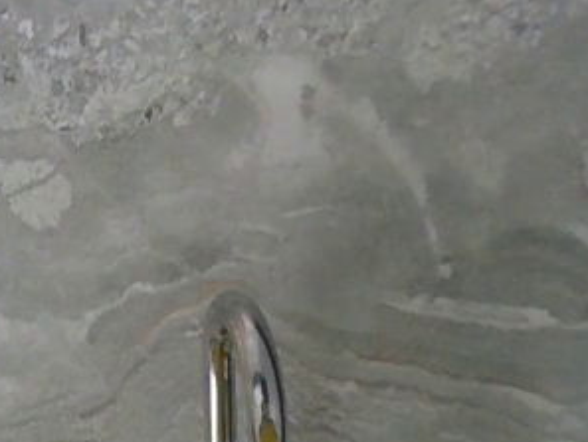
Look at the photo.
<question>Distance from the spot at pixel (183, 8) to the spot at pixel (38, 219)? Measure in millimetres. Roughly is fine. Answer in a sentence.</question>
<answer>The 3D distance between the spot at pixel (38, 219) and the spot at pixel (183, 8) comes to 43 millimetres.</answer>
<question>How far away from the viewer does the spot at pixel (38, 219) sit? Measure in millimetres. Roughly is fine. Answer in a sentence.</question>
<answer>The distance from the camera to the spot at pixel (38, 219) is 133 millimetres.</answer>
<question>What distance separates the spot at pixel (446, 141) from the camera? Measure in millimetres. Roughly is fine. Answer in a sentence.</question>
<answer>The spot at pixel (446, 141) lies at roughly 120 millimetres from the camera.</answer>
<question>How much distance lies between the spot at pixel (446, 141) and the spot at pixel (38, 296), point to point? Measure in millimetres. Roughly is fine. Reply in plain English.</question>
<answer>Straight-line distance, the spot at pixel (446, 141) to the spot at pixel (38, 296): 74 millimetres.</answer>
